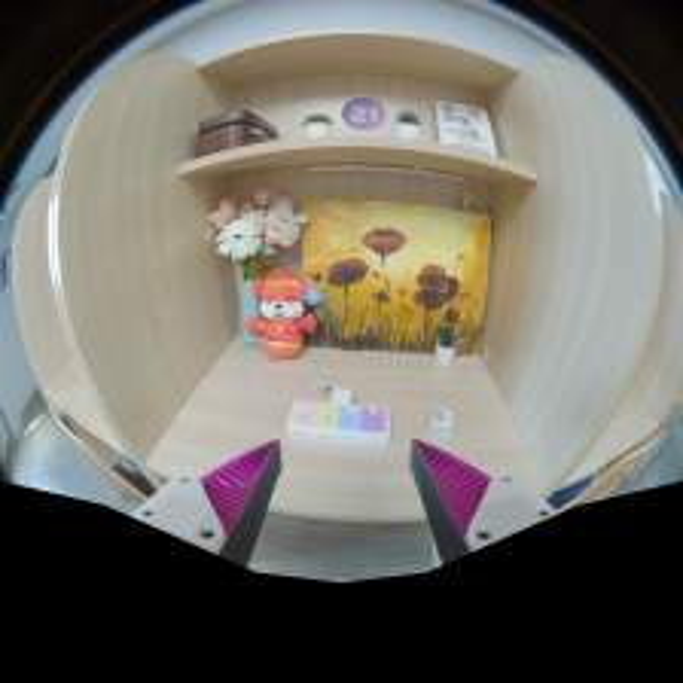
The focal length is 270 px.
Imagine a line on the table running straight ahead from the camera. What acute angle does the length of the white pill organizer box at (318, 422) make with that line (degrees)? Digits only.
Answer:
86
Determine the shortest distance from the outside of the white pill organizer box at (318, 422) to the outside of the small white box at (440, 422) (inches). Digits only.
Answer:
3.2
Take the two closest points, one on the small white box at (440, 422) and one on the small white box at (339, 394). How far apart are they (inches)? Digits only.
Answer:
6.2
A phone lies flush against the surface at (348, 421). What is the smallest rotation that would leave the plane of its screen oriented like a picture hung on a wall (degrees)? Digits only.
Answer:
87
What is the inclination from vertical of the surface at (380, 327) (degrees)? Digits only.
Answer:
10
